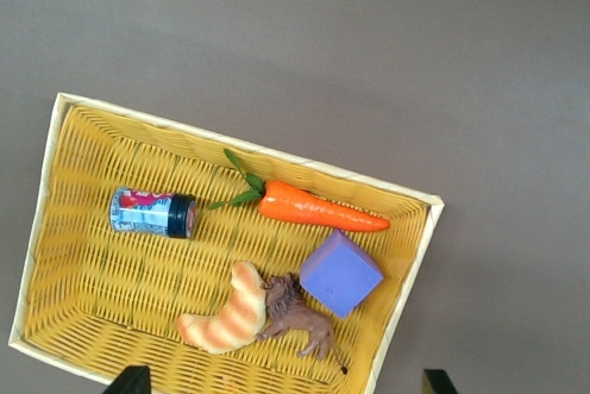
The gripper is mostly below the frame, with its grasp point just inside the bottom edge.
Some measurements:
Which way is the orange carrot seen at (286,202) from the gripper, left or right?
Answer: left
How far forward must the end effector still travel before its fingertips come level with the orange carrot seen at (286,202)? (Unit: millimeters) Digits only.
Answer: 323
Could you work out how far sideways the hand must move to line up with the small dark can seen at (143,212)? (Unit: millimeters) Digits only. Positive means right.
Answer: -167
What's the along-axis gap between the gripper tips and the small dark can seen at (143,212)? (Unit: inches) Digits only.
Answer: 12.1
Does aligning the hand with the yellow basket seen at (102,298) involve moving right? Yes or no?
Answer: no
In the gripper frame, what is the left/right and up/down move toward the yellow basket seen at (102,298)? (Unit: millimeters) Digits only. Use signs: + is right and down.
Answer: -239, 83
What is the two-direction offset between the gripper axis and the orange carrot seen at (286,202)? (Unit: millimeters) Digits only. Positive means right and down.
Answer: -23, -31
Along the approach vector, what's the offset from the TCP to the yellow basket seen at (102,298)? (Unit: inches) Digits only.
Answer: 14.2
